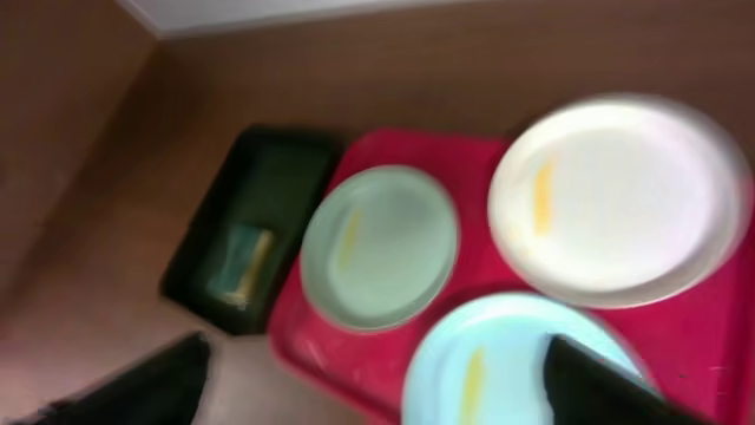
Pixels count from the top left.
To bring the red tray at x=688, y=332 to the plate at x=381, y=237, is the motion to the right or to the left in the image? left
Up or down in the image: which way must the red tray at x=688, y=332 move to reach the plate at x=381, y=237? up
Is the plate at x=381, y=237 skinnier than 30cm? yes
